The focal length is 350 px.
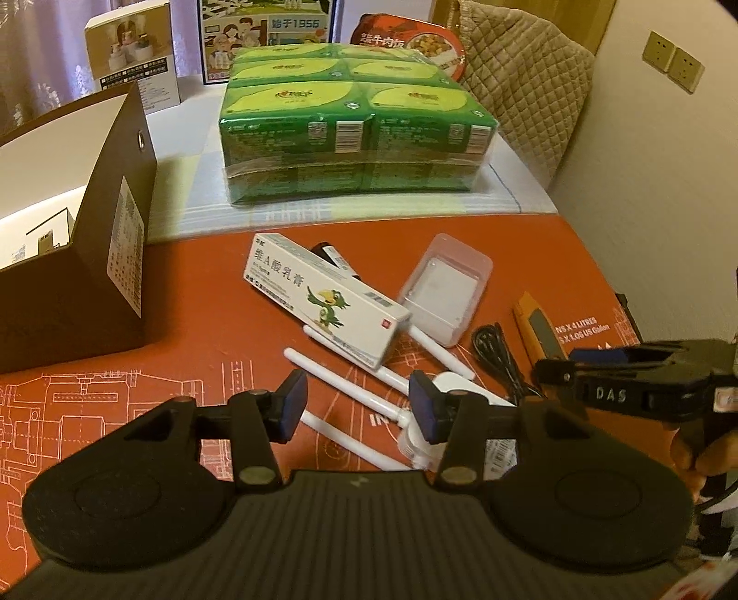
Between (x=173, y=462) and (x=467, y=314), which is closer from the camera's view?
(x=173, y=462)

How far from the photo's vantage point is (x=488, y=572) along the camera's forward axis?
36 mm

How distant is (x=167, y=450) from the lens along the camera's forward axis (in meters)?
0.062

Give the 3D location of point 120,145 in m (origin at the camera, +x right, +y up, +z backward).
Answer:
(-0.197, 0.122, -0.215)

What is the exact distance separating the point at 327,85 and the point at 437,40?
0.333 metres

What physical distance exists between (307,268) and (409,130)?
0.543 feet

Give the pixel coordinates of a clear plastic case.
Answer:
(445, 295)

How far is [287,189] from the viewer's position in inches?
12.50

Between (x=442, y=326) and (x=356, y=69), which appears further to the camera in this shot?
(x=356, y=69)

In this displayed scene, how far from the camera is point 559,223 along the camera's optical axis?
0.374 m

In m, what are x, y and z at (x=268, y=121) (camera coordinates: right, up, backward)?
(-0.076, 0.143, -0.256)

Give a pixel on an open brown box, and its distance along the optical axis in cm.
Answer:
(92, 258), 15.9 cm

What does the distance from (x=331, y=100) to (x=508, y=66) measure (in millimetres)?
538

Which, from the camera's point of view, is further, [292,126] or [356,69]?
[356,69]

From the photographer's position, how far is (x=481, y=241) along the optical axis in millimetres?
336

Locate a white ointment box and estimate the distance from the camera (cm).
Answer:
(322, 297), 22.9 cm

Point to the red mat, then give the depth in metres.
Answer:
(193,295), 0.262 metres

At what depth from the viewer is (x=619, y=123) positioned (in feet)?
1.985

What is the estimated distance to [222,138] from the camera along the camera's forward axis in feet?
0.842

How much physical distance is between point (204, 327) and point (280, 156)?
0.160m

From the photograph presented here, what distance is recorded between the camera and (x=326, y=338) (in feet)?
0.771

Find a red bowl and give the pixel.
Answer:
(410, 44)

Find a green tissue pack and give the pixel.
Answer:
(350, 124)
